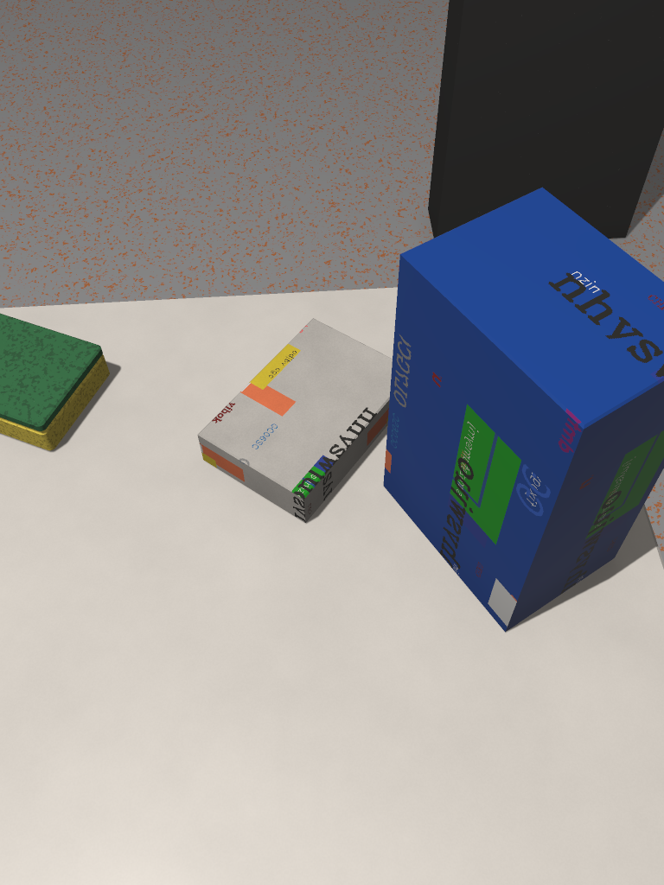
pixel 324,429 distance from viewpoint: 43 cm.
further back: pixel 384,378 or pixel 342,260: Pixel 342,260.
the box located at 303,419 observed depth: 43 cm.
estimated depth of pixel 344,29: 215 cm.
pixel 402,487 or pixel 635,415 farther away: Pixel 402,487.
lens-to-pixel 296,450 distance: 42 cm.
